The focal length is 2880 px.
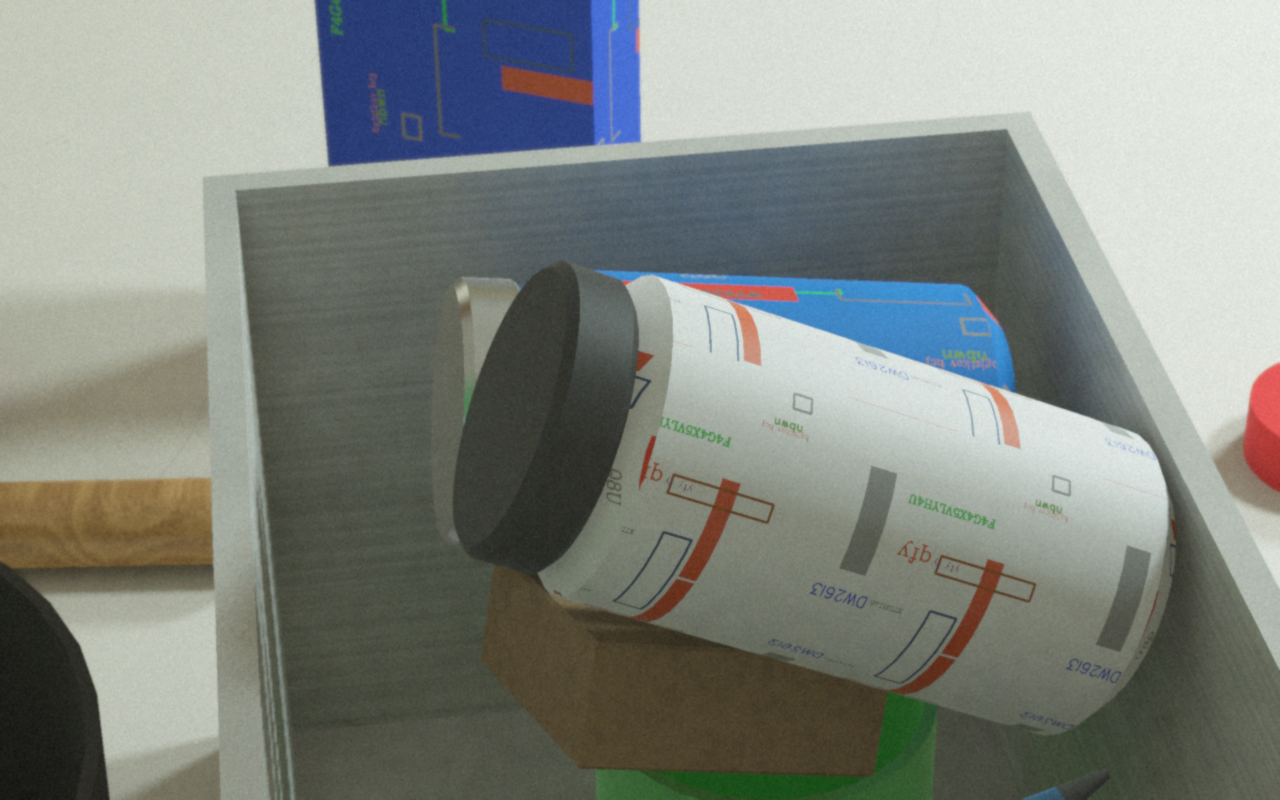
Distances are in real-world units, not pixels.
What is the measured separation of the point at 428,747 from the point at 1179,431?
0.838 ft

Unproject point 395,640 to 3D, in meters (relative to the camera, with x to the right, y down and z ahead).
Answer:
(-0.064, 0.063, 0.756)

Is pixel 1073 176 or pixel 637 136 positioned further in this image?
pixel 1073 176

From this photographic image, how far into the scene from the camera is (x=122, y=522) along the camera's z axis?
2.682ft

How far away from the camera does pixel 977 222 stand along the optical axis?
0.708 m

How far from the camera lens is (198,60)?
109.2cm

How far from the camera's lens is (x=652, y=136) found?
1.040 m

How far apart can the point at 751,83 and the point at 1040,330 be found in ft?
1.343

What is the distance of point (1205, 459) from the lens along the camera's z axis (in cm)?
58.1

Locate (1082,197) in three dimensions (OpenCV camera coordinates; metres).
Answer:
(0.154, -0.070, 1.001)

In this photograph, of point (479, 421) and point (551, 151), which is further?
point (551, 151)

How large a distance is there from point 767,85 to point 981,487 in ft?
1.748

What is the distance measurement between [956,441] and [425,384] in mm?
193

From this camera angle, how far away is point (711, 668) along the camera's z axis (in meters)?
0.592

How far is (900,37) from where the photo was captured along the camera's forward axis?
3.613 feet

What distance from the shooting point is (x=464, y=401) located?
0.607m

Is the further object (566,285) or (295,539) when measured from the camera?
(295,539)
